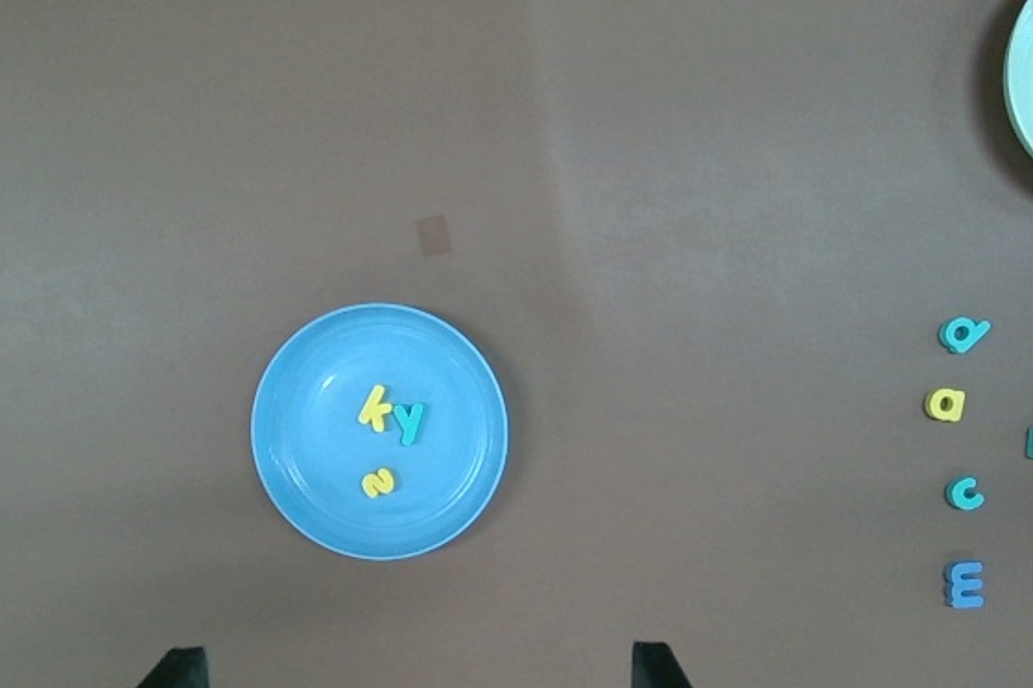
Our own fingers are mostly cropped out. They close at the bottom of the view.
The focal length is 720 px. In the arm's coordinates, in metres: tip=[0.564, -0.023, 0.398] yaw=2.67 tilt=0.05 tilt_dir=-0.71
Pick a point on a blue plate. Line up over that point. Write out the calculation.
Blue plate: at (312, 445)
Spot straight below the gripper: (480, 428)
Error right in the picture: about -0.133 m
Error up in the picture: about -0.012 m
Picture right, in the arm's axes = (cos(yaw), sin(yaw)) = (cos(2.67), sin(2.67)) = (-0.891, 0.454)
Picture up, in the arm's axes = (-sin(yaw), cos(yaw)) = (-0.454, -0.891)
Move = error right * picture right + error up * picture up = -0.133 * (-0.891, 0.454) + (-0.012) * (-0.454, -0.891) = (0.124, -0.050) m
Target = tip + move = (0.564, -0.023) + (0.124, -0.050) = (0.688, -0.073) m
Distance to move = sqrt(0.124^2 + (-0.050)^2) = 0.134 m
Lined up before the move (within 0.02 m)? 0.134 >= 0.02, so no
